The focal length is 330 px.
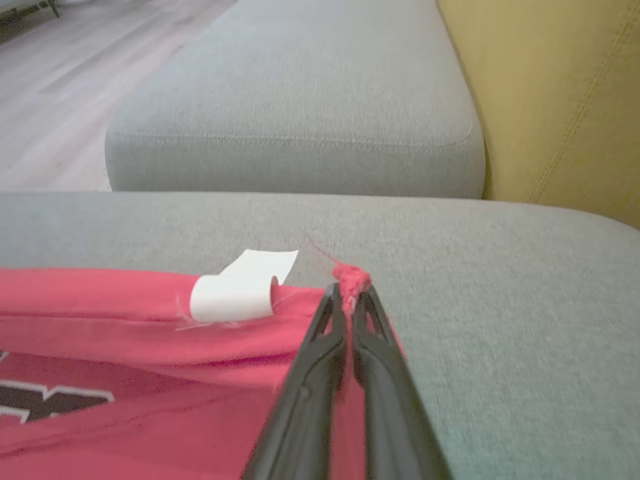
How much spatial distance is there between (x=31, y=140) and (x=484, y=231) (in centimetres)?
147.7

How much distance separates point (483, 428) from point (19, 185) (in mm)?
1293

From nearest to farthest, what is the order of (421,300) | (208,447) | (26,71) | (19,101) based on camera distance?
(208,447) < (421,300) < (19,101) < (26,71)

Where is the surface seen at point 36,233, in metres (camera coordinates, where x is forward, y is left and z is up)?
(0.273, 0.224, 0.005)

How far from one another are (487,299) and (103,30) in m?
2.593

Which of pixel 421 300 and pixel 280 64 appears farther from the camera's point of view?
pixel 280 64

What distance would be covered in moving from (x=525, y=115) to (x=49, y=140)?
4.593ft

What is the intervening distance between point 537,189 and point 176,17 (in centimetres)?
247.0

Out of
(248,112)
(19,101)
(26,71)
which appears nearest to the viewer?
(248,112)

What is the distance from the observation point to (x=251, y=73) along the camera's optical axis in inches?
20.40

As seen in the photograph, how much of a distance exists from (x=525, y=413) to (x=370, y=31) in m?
0.677

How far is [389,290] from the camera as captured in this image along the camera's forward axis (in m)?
0.216

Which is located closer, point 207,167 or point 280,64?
point 207,167

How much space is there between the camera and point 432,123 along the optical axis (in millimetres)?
440

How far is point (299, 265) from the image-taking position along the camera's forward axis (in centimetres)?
23.5

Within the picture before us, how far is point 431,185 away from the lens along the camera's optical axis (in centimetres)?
44.0

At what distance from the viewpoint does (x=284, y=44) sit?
58.4 cm

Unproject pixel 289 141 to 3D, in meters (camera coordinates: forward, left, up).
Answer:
(0.444, 0.038, 0.128)

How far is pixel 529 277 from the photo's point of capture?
8.80 inches

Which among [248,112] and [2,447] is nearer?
[2,447]

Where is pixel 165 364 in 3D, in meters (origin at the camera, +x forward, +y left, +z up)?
(0.143, 0.067, -0.054)

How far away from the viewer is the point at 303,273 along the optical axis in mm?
228

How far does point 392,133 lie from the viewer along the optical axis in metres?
0.431
